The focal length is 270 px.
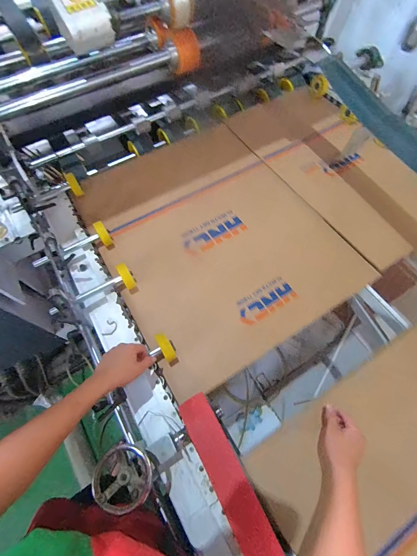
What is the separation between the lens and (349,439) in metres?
0.509

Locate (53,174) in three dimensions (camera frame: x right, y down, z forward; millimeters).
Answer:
(-609, -407, 1052)

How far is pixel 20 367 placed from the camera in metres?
1.359

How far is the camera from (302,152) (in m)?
1.059

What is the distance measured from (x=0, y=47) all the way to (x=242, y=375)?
6.753 feet

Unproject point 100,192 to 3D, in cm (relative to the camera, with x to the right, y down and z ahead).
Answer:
(-40.9, -32.3, 101.4)

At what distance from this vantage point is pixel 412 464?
2.026 ft

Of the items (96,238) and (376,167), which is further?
(376,167)

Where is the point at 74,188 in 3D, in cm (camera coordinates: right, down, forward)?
(-47.4, -31.7, 94.3)

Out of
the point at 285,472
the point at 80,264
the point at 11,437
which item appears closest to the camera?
the point at 11,437

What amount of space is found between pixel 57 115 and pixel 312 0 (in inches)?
51.54

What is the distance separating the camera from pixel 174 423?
60.6cm

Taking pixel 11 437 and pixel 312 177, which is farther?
pixel 312 177

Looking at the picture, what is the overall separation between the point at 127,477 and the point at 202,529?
9.69 inches

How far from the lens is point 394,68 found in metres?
1.412

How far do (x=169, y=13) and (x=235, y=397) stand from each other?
5.315 feet

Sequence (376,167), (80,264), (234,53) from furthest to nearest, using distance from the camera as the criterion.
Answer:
1. (234,53)
2. (376,167)
3. (80,264)

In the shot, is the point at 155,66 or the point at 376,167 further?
the point at 155,66

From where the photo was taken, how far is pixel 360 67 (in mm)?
1575

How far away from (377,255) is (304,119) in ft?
2.403

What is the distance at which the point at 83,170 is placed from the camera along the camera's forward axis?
1.097 m

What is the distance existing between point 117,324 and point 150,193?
605 millimetres

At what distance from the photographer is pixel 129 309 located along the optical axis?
2.539ft
